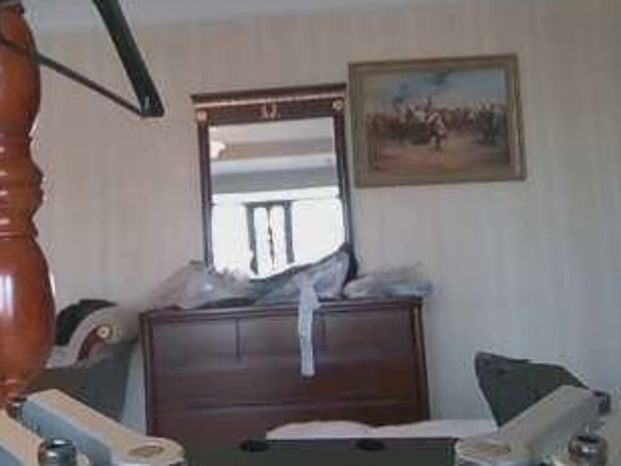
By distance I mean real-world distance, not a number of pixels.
The distance of the point at (488,261) from the point at (374,69) is about 1.1 m.
The point at (232,241) appears at a camera distance of 3.8 m.
The range from the camera to the point at (325,360) is 3.3 m.
The actual distance between the point at (511,27) and the point at (325,360) is close to 1.9 m.
Seen from the camera, the point at (511,27) lies at a depth of 3.9 m.
The Euclidean distance from the point at (484,75) to the point at (380,218) measures 0.9 m.
Measured from the camera, the point at (380,218) is 3.8 m away.
Along the camera's viewing axis, the point at (484,75) is 3.9 m out.
